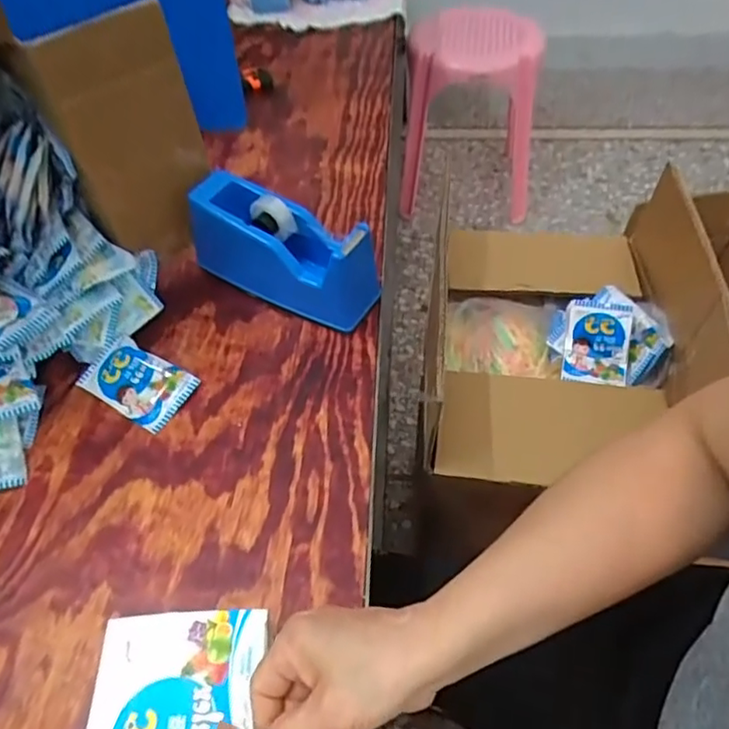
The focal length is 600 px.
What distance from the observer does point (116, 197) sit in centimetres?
63.9

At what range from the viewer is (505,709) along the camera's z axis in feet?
1.705

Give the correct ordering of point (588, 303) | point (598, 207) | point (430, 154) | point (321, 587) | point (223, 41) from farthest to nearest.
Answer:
point (430, 154), point (598, 207), point (223, 41), point (588, 303), point (321, 587)

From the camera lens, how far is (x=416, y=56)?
1848 millimetres

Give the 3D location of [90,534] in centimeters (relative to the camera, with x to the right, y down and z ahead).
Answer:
(-22.9, 14.2, 50.6)

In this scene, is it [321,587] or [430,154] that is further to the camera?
[430,154]

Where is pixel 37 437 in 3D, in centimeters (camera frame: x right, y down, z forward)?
(-31.4, 7.0, 58.0)

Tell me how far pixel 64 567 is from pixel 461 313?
52.7cm

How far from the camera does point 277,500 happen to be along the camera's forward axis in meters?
0.519

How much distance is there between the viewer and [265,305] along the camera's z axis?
26.58 inches

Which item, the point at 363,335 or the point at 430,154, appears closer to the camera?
the point at 363,335

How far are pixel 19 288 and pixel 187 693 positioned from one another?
426mm

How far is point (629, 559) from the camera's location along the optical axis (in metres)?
0.331

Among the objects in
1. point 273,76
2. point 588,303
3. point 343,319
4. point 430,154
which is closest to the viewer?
point 343,319

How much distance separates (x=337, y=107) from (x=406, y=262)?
2.569 ft

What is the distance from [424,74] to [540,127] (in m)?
0.644

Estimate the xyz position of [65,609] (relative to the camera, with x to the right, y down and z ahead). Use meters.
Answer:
(-0.232, 0.190, 0.469)

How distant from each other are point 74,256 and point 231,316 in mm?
167

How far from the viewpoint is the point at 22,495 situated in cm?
53.7

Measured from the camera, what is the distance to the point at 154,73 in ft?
1.910

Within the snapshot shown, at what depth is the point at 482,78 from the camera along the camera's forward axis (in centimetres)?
172.4

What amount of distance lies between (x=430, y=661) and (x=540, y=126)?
2.349 m
